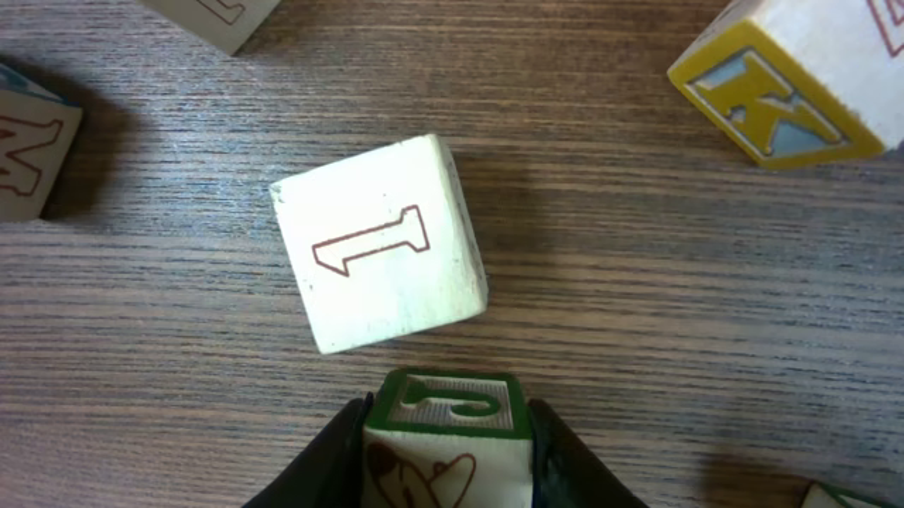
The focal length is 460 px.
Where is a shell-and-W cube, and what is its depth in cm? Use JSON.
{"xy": [447, 428], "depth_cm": 7.9}
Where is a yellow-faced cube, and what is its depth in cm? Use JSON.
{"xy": [788, 71], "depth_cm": 6.8}
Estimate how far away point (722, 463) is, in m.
0.104
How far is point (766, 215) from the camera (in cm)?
9.8
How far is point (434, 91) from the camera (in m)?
0.101
